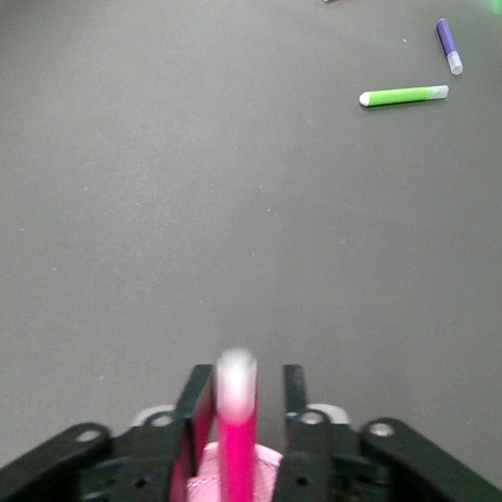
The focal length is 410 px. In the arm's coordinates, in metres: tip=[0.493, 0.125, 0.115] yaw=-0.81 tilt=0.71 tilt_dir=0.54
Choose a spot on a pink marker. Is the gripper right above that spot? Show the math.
Pink marker: at (238, 438)
Going straight down, the gripper lands at: (249, 407)
Offset right in the picture ≈ -0.005 m
Offset up in the picture ≈ -0.014 m
Picture right, in the arm's axes = (cos(yaw), sin(yaw)) = (cos(-0.81), sin(-0.81)) = (0.689, -0.724)
Picture up, in the arm's axes = (-sin(yaw), cos(yaw)) = (0.724, 0.689)
Move = offset right · picture right + offset up · picture up = -0.005 · (0.689, -0.724) + (-0.014) · (0.724, 0.689) = (-0.014, -0.006) m
New position = tip + move = (0.493, 0.125) + (-0.014, -0.006) = (0.479, 0.119) m
Length of the move = √((-0.014)² + (-0.006)²) = 0.015 m
Lined up (within 0.02 m)? 0.015 < 0.02, so yes
